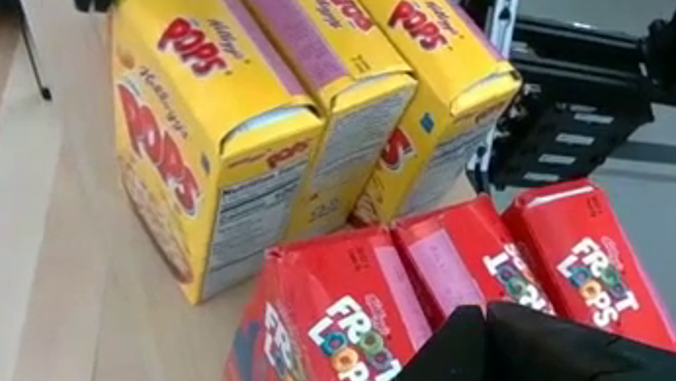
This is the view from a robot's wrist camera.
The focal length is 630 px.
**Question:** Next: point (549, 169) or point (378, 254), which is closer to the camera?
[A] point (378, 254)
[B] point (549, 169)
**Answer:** A

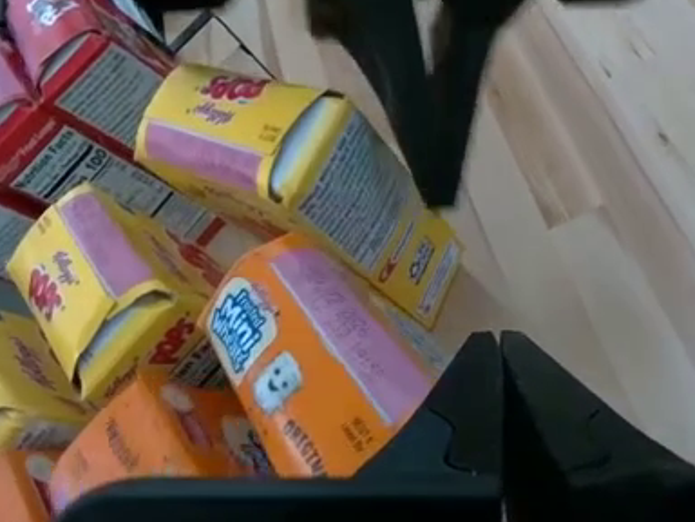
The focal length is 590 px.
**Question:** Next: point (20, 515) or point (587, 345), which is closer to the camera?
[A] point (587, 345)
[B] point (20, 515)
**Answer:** B

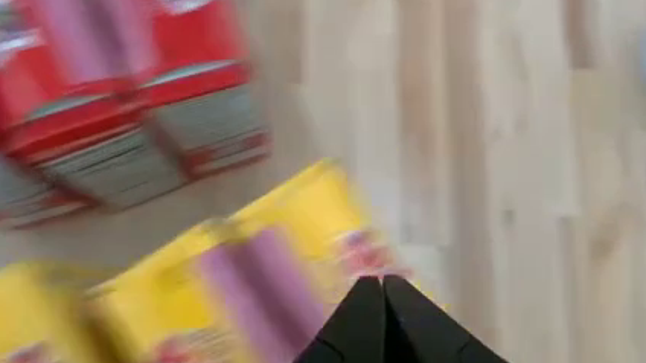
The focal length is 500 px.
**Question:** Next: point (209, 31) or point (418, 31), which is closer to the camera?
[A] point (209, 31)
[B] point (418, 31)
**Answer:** A

